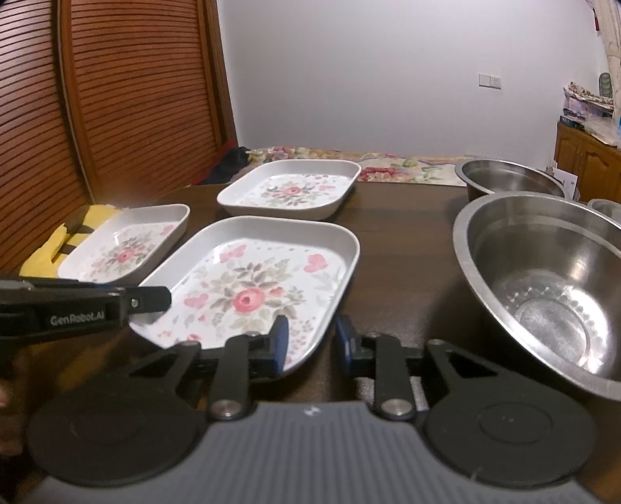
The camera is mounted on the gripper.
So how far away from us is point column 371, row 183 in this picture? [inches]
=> 14.2
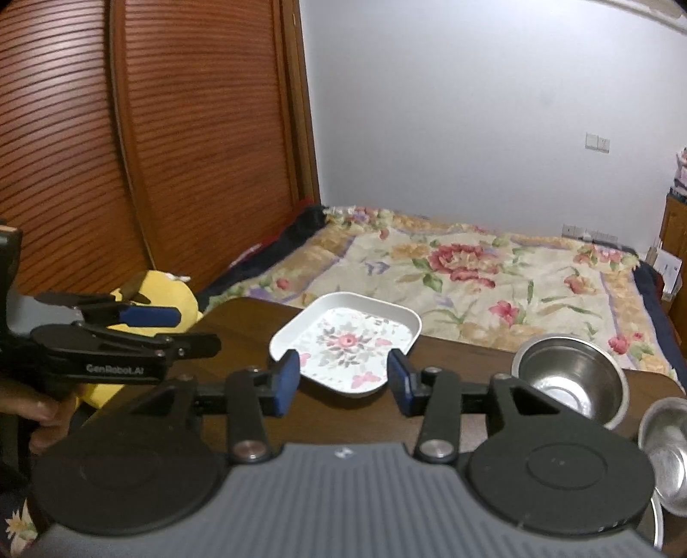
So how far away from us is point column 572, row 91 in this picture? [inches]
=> 50.0
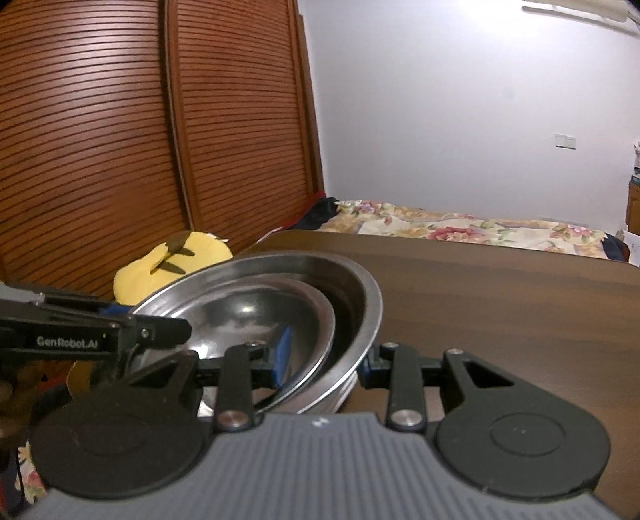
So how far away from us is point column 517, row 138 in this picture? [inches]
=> 63.5
